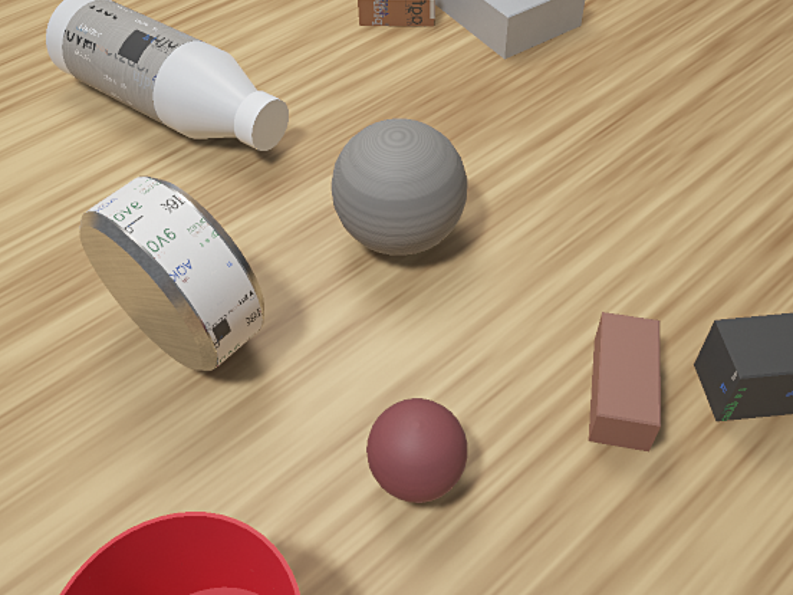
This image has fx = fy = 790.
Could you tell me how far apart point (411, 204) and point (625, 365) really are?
roughly 11.5 centimetres

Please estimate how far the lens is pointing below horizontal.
roughly 53°

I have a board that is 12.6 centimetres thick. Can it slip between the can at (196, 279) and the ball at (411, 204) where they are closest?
no

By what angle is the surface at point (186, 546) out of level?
roughly 85°

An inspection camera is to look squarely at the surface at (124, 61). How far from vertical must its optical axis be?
roughly 46°

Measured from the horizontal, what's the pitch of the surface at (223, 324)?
roughly 81°

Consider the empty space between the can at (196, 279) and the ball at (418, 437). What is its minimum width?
roughly 6.6 centimetres

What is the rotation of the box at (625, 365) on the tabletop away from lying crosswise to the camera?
roughly 78°

